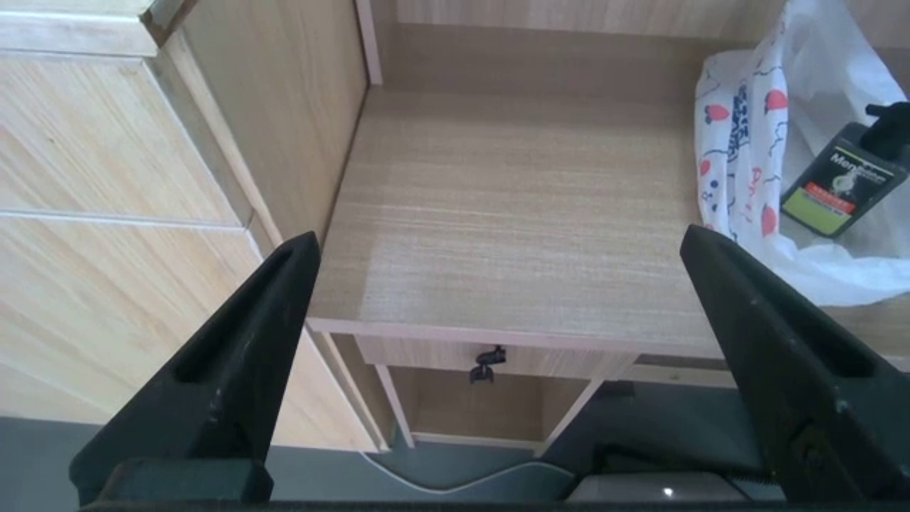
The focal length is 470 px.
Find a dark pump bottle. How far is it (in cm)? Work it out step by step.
Location: (836, 178)
Opposite edges: (830, 141), (885, 196)
Size in pixels = √((885 - 830)² + (196 - 141)²) = 78 px
Real size ≈ 6.3 cm
Depth = focal length · real size / size in pixels = 470 · 6.3 / 78 = 38.0 cm
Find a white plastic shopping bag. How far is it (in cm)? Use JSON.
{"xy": [747, 130], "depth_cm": 44.2}
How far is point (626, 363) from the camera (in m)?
0.47
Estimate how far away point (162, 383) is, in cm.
8.0
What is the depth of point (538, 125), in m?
0.53
